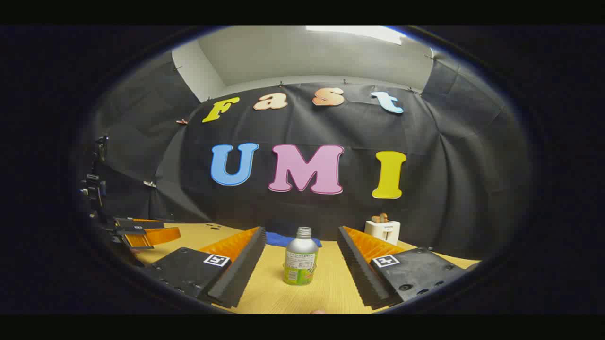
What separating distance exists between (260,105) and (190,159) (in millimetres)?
614

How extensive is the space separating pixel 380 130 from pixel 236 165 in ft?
2.927

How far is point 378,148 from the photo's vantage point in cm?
69.3

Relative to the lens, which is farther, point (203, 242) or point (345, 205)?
point (345, 205)

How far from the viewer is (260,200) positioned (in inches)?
29.84

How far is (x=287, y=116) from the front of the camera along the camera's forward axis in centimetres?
77.3

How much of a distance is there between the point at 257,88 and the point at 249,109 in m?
0.223

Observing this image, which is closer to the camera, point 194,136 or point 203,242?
point 203,242

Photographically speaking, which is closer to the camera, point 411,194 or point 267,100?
point 411,194

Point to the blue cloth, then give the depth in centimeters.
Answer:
[278, 240], 66.5 centimeters

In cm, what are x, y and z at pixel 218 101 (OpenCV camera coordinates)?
(-57.3, -61.5, 66.5)

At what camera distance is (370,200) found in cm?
69.1

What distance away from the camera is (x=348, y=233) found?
12.5 centimetres

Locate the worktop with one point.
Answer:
[326, 287]

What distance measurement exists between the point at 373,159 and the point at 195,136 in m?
1.071

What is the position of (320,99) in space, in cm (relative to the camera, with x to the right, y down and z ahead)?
(11.2, -59.9, 76.7)

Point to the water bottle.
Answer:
(300,263)

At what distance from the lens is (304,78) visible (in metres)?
0.974

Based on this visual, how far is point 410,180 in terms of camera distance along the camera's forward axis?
0.648 meters

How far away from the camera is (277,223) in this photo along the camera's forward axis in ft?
2.441
